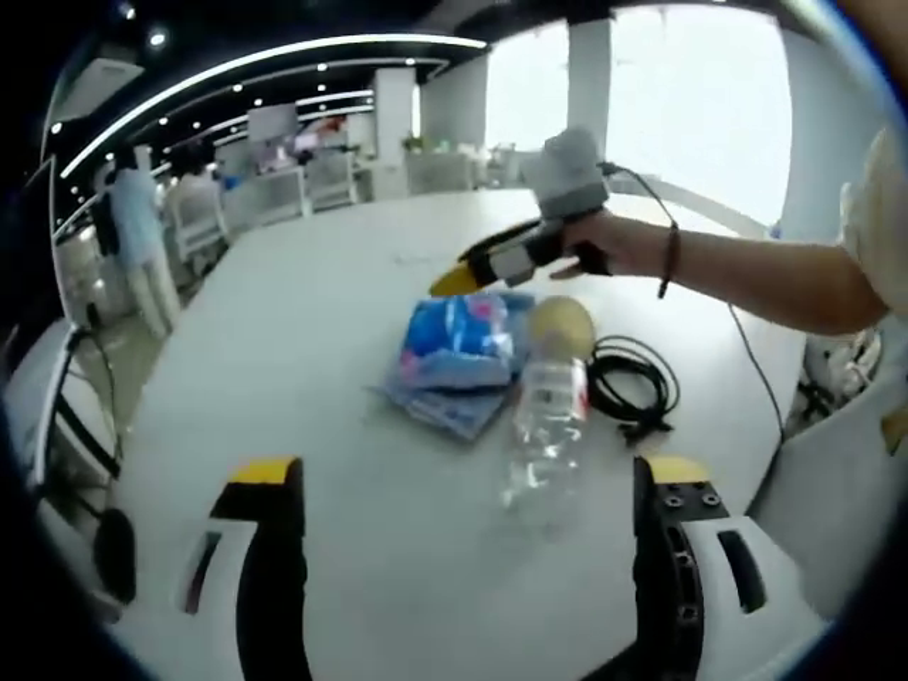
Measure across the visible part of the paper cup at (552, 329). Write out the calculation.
Real size ≈ 6.2 cm
Opposite edges: (529, 329), (595, 329)
Apparent size = 595 - 529 = 66 px
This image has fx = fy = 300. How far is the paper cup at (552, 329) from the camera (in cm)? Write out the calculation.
Depth = focal length · real size / apparent size = 300 · 6.2 / 66 = 28.2 cm
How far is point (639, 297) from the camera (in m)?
0.432
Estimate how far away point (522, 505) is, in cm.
18.3
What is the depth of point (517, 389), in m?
0.276
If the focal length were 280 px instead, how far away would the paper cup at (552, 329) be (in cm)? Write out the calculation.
Depth = focal length · real size / apparent size = 280 · 6.2 / 66 = 26.3 cm
